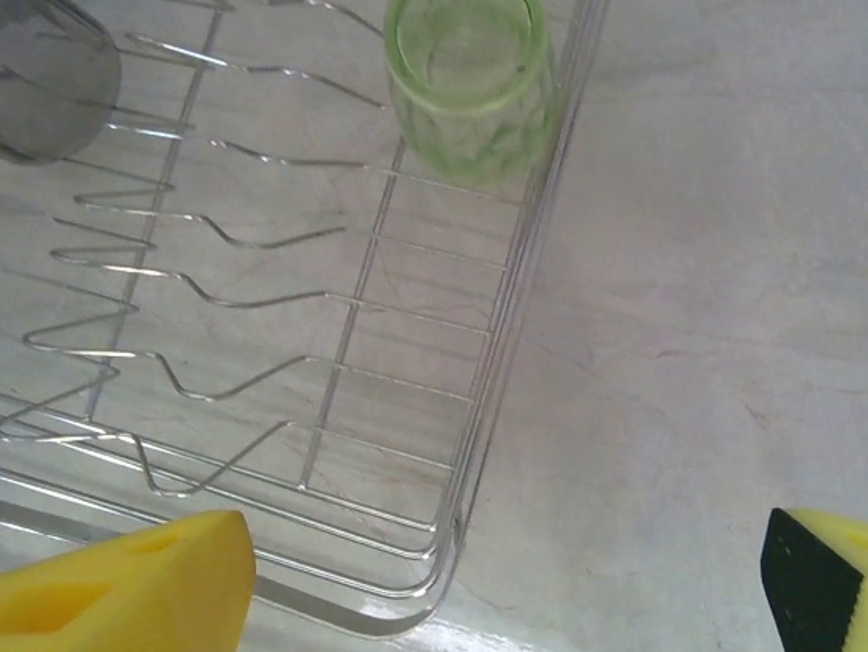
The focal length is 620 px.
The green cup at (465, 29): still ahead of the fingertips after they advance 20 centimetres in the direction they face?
No
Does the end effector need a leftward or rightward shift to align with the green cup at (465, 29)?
Left
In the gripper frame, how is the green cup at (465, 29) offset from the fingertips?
Left 1.4 centimetres; up 6.4 centimetres; forward 16.3 centimetres
